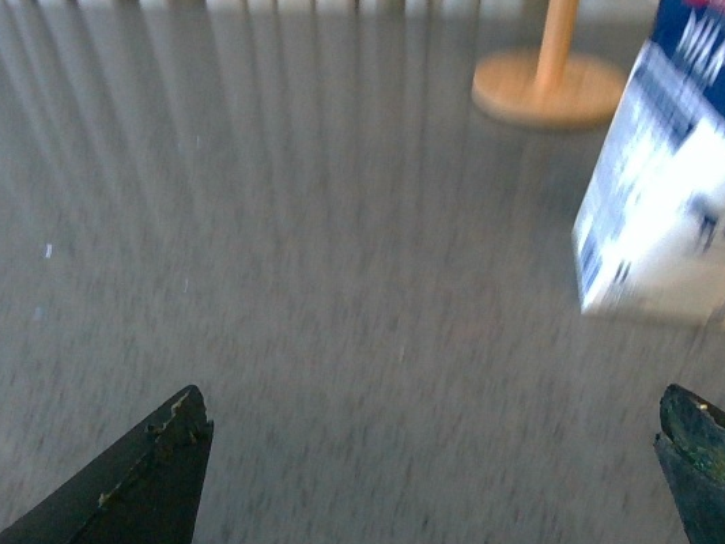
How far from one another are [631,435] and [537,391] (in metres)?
0.04

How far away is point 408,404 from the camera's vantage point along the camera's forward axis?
9.39 inches

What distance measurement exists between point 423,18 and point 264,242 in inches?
16.53

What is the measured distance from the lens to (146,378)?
25.5 centimetres

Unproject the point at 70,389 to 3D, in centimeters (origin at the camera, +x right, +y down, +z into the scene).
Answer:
(-13.5, 5.4, 25.1)

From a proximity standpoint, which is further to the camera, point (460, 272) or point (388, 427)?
point (460, 272)

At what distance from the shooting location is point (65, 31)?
0.62m

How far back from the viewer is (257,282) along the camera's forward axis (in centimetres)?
30.1

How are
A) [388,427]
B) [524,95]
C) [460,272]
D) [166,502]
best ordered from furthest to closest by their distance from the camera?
[524,95] > [460,272] > [388,427] > [166,502]

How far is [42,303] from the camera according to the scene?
294 millimetres

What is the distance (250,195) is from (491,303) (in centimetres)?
17.8

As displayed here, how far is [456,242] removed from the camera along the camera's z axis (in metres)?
0.32

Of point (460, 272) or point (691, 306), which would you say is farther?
point (460, 272)

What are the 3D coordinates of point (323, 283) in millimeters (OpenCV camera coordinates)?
(-21, 6, 299)

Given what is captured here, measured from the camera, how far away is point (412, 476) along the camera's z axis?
214 mm

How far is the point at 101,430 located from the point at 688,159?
264mm

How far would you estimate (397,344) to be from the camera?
0.27 m

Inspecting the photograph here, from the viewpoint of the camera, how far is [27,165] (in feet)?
1.33

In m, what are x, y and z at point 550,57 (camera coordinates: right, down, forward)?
(0.153, -0.174, 0.437)

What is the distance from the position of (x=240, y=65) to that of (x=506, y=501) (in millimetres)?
473

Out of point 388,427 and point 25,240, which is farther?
point 25,240

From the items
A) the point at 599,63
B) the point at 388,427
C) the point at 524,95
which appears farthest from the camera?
the point at 599,63

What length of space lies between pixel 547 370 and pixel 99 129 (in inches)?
15.36
